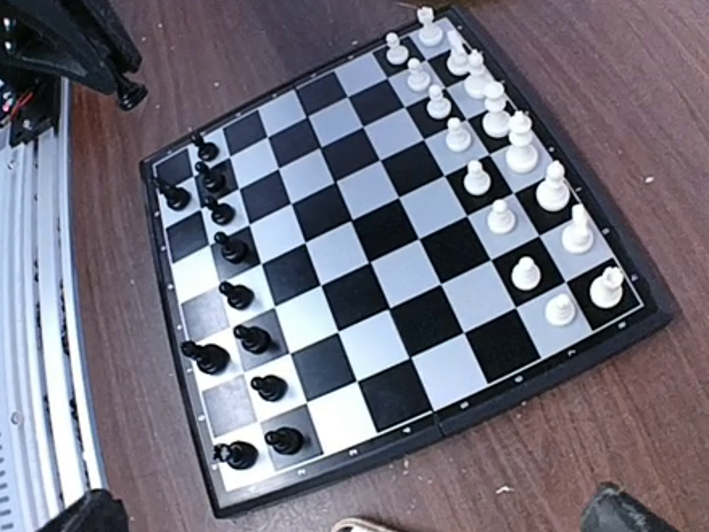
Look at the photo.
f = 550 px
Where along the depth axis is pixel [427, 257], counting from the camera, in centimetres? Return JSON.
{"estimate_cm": 31.5}
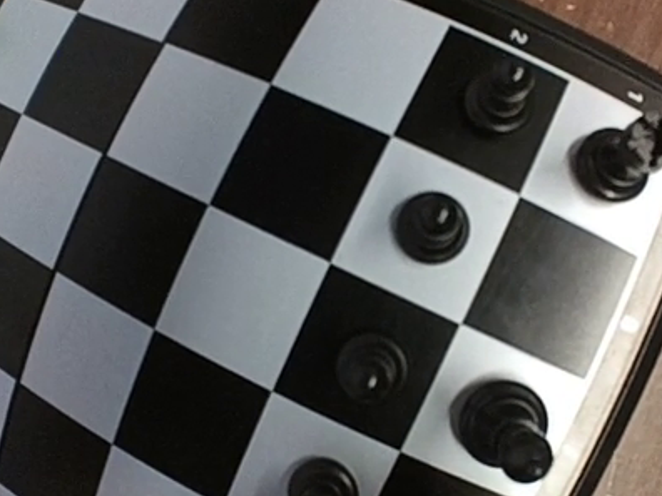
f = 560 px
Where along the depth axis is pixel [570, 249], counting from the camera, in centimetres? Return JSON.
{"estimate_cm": 11.7}
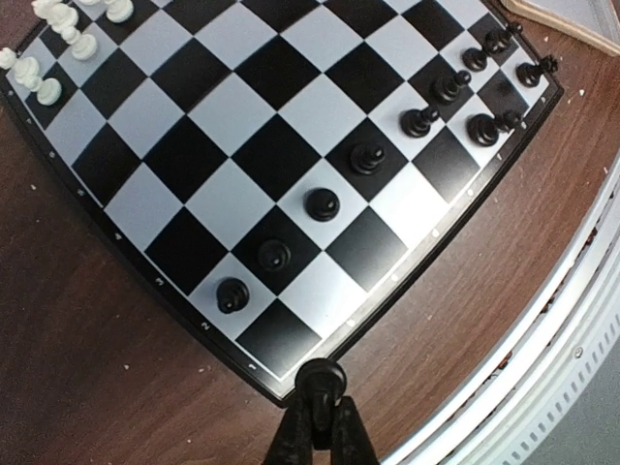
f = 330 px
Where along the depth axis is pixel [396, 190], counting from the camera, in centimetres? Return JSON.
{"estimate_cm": 15.8}
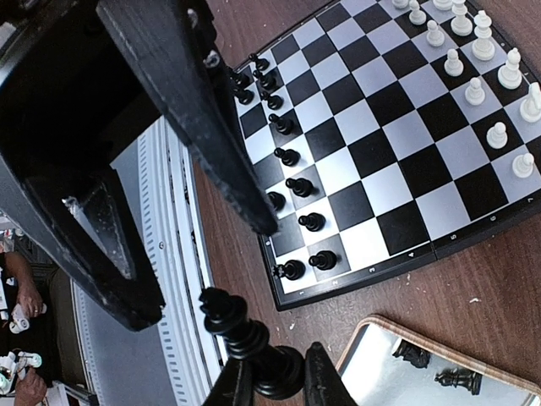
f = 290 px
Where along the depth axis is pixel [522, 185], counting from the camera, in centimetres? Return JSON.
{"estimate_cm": 14.4}
